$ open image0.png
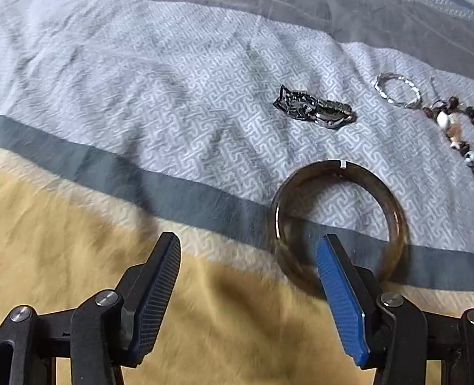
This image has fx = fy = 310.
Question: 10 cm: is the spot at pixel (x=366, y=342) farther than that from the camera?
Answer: No

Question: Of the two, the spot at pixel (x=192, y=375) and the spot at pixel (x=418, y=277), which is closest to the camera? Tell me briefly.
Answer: The spot at pixel (x=192, y=375), it seems.

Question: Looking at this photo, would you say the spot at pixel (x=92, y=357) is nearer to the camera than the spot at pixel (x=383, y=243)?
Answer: Yes

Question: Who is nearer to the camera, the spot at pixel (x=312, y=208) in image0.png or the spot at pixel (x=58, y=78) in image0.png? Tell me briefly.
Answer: The spot at pixel (x=312, y=208) in image0.png is nearer.

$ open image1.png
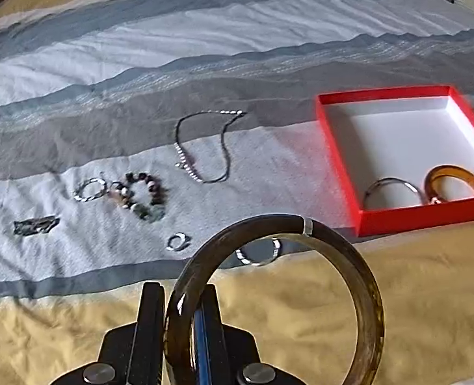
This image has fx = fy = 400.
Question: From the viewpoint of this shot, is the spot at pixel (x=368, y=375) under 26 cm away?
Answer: Yes

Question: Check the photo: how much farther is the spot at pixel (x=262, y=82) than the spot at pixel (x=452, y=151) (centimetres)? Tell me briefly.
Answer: Around 15.6 cm deeper.

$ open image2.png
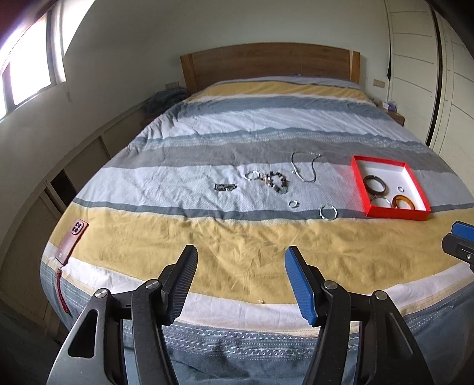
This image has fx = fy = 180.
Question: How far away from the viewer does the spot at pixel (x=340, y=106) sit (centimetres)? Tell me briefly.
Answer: I'd say 94.3 cm.

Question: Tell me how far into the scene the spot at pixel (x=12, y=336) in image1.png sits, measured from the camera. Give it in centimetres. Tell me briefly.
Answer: 31.0 cm.

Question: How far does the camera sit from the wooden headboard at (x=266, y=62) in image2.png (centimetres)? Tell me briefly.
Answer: It's 138.5 cm away.

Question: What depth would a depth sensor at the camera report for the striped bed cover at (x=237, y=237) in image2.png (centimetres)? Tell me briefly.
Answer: It's about 34.3 cm away.

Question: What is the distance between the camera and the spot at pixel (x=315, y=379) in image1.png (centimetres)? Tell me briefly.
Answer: Its depth is about 27.4 cm.

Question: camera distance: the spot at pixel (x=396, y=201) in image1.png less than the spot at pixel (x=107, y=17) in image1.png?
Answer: Yes

